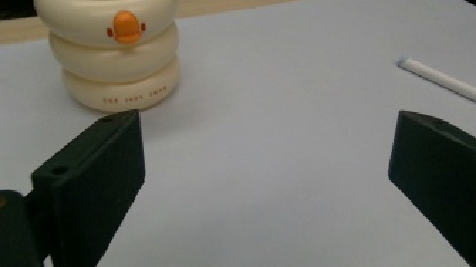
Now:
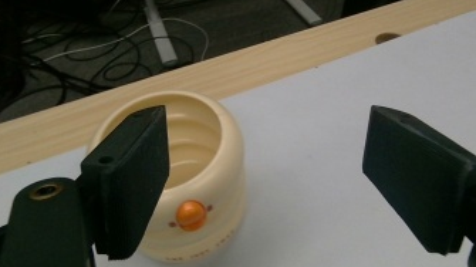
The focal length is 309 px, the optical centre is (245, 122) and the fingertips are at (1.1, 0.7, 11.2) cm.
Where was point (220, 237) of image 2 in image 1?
[154, 88]
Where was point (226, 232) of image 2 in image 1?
[160, 86]
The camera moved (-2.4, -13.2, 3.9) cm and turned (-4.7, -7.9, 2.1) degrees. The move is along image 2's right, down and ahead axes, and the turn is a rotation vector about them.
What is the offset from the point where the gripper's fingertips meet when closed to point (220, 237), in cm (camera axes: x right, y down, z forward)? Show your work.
In image 1: (154, 88)
Lens distortion: small
Corrected for the turn = (154, 88) rotated by (4.7, 7.9, -2.1) degrees = (196, 66)
Parallax in y = 66 - 237 = -171 px
Pixels from centre = 66 - 122 = -56 px
Depth = (focal length * move down - pixels from centre * move ahead) / parallax = (309 * (-13.2) - (-56) * 3.9) / (-171) = (-4078.8 - (-218.4)) / (-171) = -3860.4 / (-171) = 22.6 cm
Right of the camera = (x - centre x) * depth / focal length = (220 - 245) * 22.6 / 309 = -1.8 cm
Down from the camera = (y - centre y) * depth / focal length = (237 - 122) * 22.6 / 309 = 8.4 cm
From the fingertips = (right, down, depth) - fingertips = (-1.8, 8.4, 22.6) - (1.1, 0.7, 11.2) = (-2.9, 7.7, 11.4) cm
Would the fingertips close on that exact spot? no
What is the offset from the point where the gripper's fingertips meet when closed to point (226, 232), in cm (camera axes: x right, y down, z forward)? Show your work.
In image 1: (160, 86)
Lens distortion: small
Corrected for the turn = (160, 86) rotated by (4.7, 7.9, -2.1) degrees = (202, 64)
Parallax in y = 64 - 232 = -168 px
Pixels from centre = 64 - 122 = -58 px
Depth = (focal length * move down - pixels from centre * move ahead) / parallax = (309 * (-13.2) - (-58) * 3.9) / (-168) = (-4078.8 - (-226.2)) / (-168) = -3852.6 / (-168) = 22.9 cm
Right of the camera = (x - centre x) * depth / focal length = (226 - 245) * 22.9 / 309 = -1.4 cm
Down from the camera = (y - centre y) * depth / focal length = (232 - 122) * 22.9 / 309 = 8.2 cm
From the fingertips = (right, down, depth) - fingertips = (-1.4, 8.2, 22.9) - (1.1, 0.7, 11.2) = (-2.5, 7.5, 11.7) cm
Would the fingertips close on that exact spot? no
